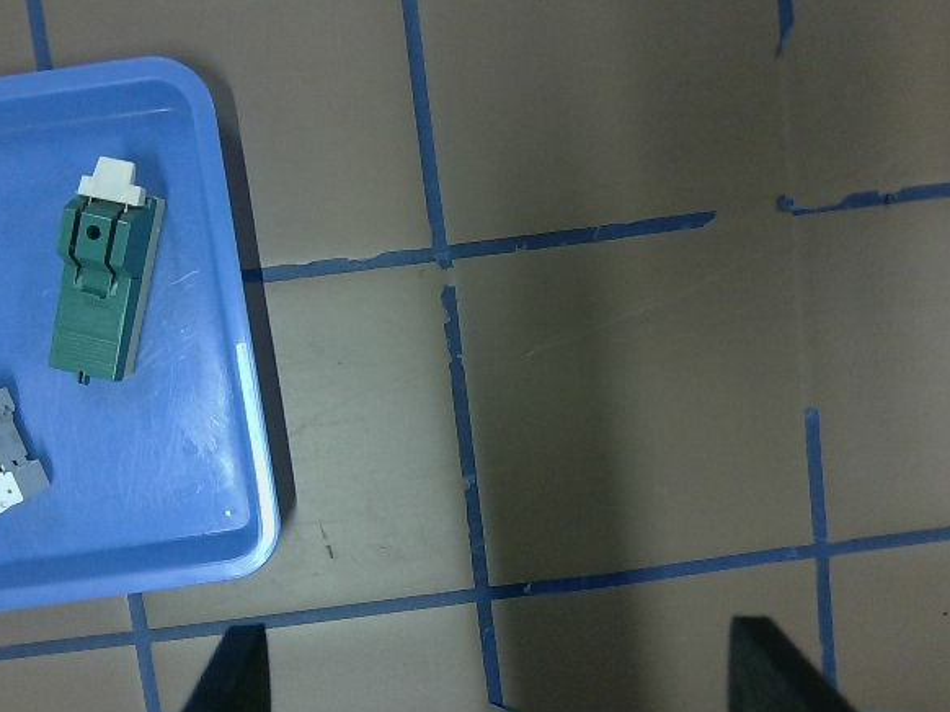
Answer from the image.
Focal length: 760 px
the blue tray at <159, 500> side relative to gripper (left/right) = left
the blue tray at <159, 500> axial distance ahead of gripper (meters) = 0.351
